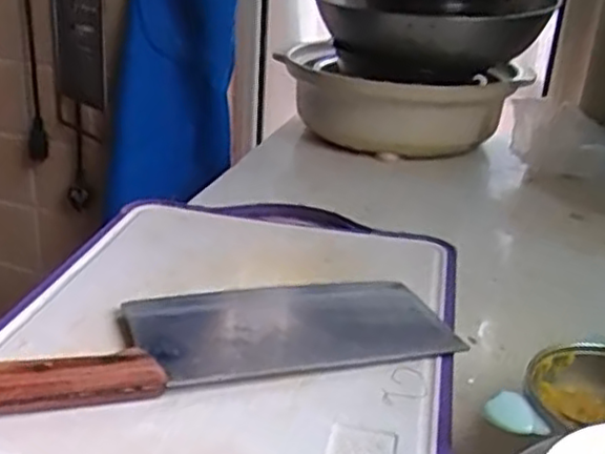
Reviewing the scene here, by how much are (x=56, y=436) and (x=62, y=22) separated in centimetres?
63.1

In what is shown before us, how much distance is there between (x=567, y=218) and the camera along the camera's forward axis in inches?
31.88

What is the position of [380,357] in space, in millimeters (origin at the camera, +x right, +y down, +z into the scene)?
(51, 85, 485)

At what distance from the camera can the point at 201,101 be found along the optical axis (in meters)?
0.91

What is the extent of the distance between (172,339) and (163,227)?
0.23 meters

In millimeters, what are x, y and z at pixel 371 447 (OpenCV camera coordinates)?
(38, 123, 413)

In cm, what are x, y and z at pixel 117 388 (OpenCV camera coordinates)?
(-10.7, 9.3, 42.5)

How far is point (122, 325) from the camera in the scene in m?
0.51

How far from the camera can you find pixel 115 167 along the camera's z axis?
0.93 meters

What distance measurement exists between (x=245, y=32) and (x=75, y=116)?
35.9cm

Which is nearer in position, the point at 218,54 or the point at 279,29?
the point at 218,54

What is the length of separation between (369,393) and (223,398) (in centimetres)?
9.0

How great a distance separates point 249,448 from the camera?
405 mm

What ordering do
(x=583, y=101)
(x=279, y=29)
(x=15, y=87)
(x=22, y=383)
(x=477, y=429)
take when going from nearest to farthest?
(x=22, y=383) → (x=477, y=429) → (x=583, y=101) → (x=15, y=87) → (x=279, y=29)

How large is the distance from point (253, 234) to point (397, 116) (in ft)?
0.96

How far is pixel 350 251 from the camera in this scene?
2.162 ft

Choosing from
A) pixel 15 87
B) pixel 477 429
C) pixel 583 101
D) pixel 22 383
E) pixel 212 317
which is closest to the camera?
pixel 22 383

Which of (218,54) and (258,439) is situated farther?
(218,54)

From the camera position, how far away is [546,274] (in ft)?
2.56

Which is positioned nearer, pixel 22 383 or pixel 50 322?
pixel 22 383

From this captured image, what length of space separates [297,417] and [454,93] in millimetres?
537

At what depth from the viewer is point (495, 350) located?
53.7 cm

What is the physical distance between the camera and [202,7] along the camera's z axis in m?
0.87
